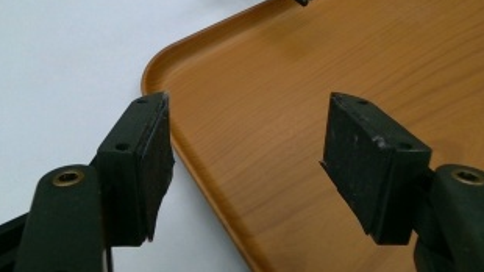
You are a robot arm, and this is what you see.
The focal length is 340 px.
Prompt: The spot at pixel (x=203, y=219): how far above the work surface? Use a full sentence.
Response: Measured up from the work surface, the spot at pixel (x=203, y=219) is at 0.0 cm.

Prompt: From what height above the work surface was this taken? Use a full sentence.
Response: The lens's height over the work surface is 15.6 cm.

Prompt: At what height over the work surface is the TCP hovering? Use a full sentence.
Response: The tool tip's height over the work surface is 6.5 cm.

